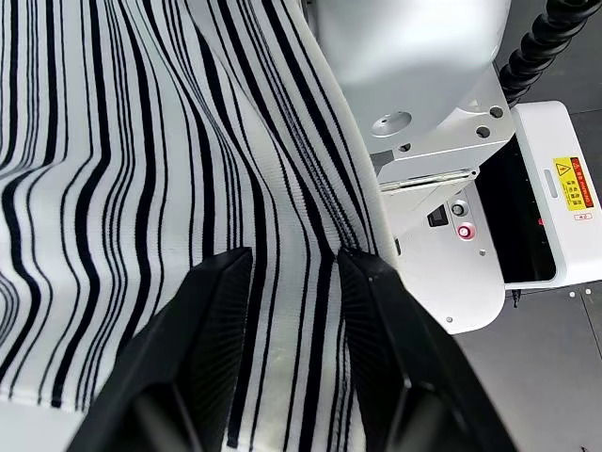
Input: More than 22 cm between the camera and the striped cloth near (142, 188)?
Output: no
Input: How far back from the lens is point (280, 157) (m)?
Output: 0.106 m
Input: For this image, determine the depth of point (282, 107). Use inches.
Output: 4.1 in
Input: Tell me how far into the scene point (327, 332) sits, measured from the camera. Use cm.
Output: 9.7 cm
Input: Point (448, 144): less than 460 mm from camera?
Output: yes
